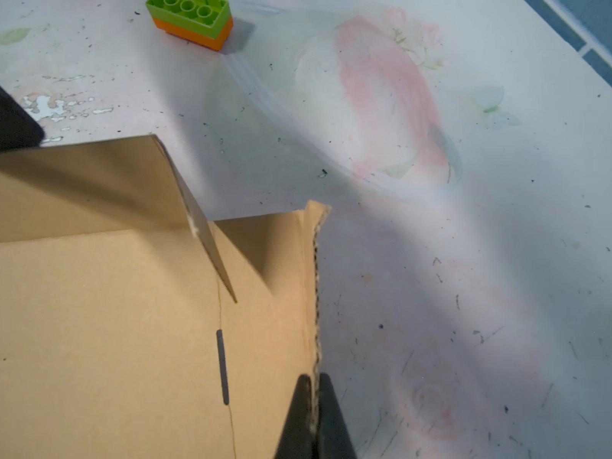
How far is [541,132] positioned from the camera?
0.235 m

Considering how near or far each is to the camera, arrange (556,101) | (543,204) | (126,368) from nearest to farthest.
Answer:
(126,368) → (543,204) → (556,101)

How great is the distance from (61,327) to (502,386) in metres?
0.284

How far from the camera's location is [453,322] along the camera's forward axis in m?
0.186

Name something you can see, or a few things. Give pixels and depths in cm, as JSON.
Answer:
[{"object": "green-and-orange toy brick", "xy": [191, 20], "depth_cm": 23.0}]

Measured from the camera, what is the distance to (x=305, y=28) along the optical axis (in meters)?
0.262

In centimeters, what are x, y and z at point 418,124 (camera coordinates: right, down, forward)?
(10.1, -8.7, 23.4)

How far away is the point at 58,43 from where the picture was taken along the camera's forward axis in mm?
250

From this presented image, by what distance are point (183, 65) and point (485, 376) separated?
0.345 m

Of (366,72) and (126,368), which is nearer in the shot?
(126,368)

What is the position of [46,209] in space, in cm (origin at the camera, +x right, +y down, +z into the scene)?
(-13.1, -0.9, 13.4)

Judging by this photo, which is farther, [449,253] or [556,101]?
[556,101]

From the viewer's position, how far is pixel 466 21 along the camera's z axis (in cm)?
27.0

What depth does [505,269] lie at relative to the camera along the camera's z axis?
19.8 centimetres

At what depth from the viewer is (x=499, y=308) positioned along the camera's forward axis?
190 mm

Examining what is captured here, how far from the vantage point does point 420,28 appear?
0.874 ft

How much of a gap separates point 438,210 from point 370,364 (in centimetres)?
12.5
